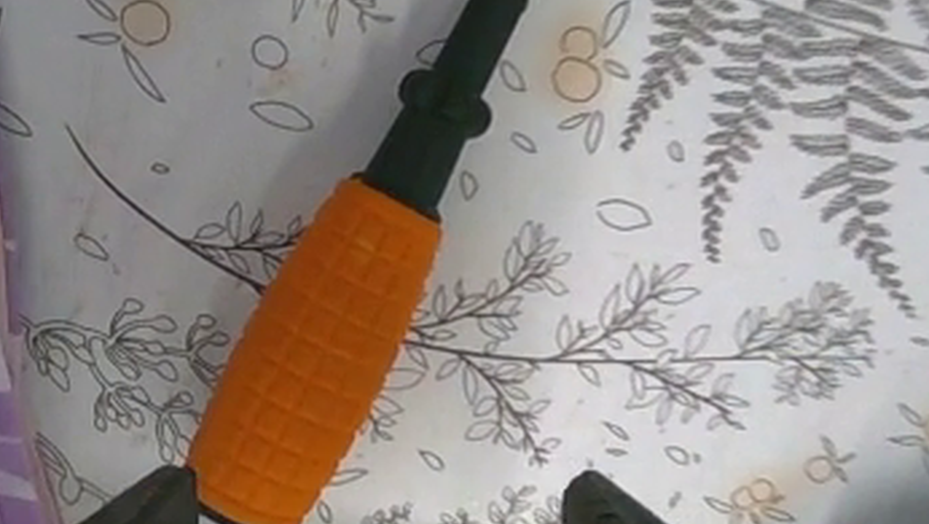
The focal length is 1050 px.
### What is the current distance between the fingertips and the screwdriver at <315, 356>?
3.4 centimeters.

